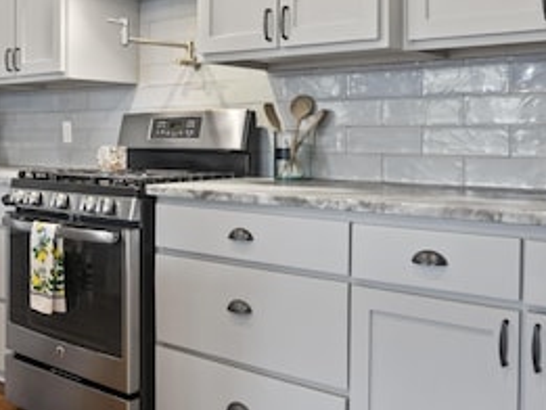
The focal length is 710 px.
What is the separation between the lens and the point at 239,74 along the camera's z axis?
2982mm

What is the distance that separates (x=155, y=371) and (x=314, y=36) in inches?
49.0

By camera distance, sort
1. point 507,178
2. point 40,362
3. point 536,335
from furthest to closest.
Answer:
point 40,362, point 507,178, point 536,335

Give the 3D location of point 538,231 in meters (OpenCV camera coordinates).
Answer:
(0.60, 0.06, 1.62)

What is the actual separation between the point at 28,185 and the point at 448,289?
173cm

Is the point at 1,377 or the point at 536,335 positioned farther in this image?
the point at 1,377

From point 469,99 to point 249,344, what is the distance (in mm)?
1061

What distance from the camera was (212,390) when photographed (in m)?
2.31

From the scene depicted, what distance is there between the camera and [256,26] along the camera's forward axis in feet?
8.00

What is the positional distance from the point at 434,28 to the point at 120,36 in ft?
5.87

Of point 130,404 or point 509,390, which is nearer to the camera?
point 509,390

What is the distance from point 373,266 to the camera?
1.90 metres

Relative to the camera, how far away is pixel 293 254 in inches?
81.2

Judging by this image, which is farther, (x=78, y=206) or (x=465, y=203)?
(x=78, y=206)

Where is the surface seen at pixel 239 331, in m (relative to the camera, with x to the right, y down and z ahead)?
(-0.10, 0.38, 2.22)

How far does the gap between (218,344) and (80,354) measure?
60cm

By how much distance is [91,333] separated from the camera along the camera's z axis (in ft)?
8.34

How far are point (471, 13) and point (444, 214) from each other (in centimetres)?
65

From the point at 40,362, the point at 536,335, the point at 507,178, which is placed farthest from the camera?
the point at 40,362

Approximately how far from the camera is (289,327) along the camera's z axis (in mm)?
2095

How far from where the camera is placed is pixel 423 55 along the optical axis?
92.1 inches

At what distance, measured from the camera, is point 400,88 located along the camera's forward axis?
2.50 meters

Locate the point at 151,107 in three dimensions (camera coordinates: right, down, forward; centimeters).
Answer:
(-58, -47, 338)
